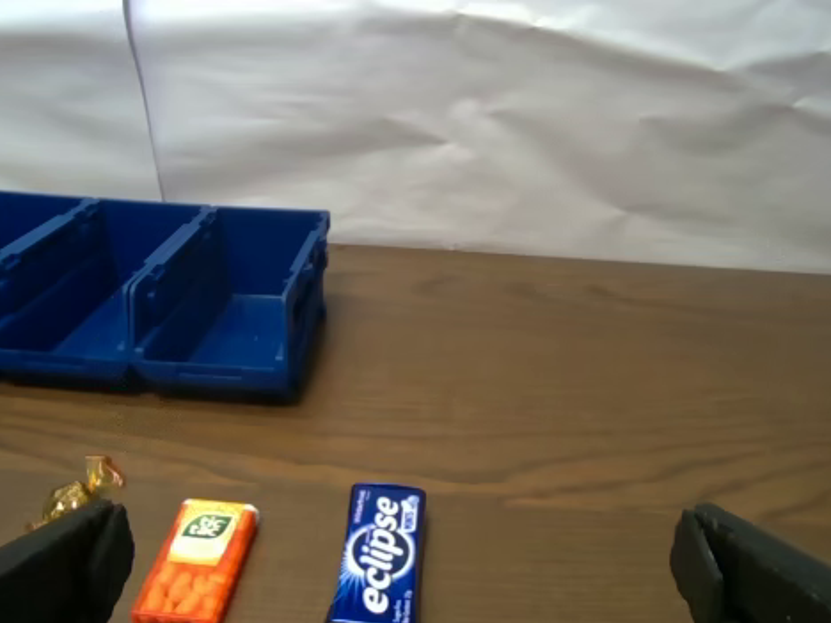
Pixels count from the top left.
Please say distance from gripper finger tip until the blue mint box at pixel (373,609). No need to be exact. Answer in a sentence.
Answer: The distance separating the blue mint box at pixel (373,609) from the fingertips is 7 in.
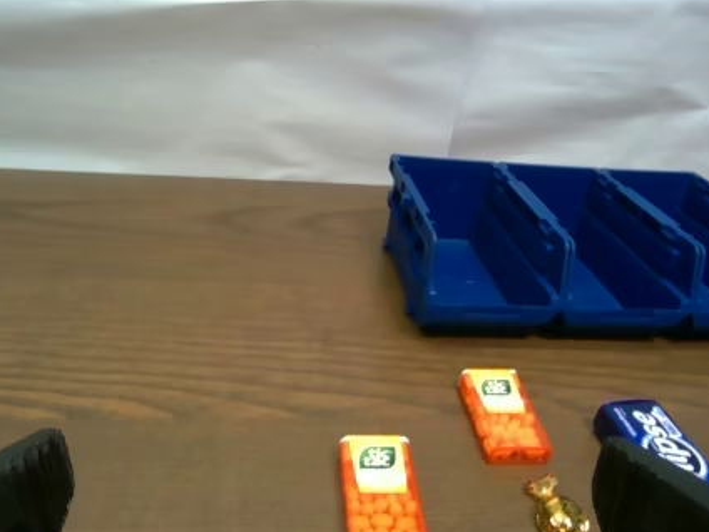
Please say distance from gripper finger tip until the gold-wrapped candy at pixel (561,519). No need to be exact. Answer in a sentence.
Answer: The distance separating the gold-wrapped candy at pixel (561,519) from the fingertips is 9 in.
